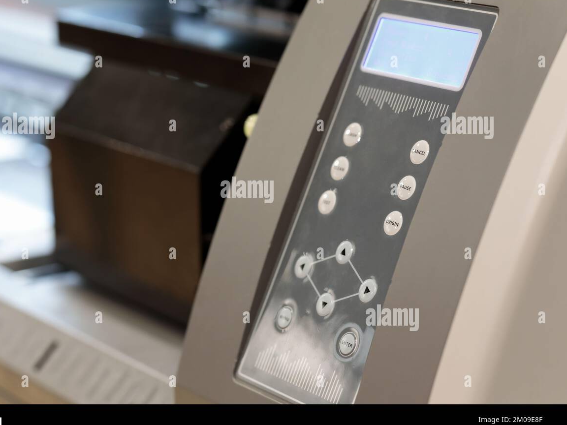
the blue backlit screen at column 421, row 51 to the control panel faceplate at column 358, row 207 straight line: 9.9 centimetres
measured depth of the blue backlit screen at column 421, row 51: 69.4 centimetres
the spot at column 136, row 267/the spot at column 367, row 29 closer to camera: The spot at column 367, row 29
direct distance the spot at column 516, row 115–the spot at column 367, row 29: 12.4 centimetres
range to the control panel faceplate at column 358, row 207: 70.5 centimetres
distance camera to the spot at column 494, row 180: 63.7 centimetres
